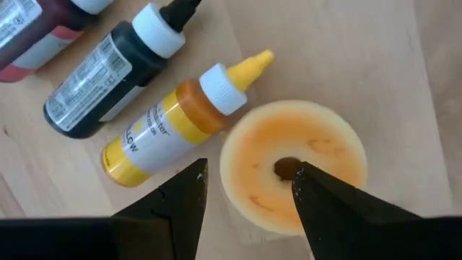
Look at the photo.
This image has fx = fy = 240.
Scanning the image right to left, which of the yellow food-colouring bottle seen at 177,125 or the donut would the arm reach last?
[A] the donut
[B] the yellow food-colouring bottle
B
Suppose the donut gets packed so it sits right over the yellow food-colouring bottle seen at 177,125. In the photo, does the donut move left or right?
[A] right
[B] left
B
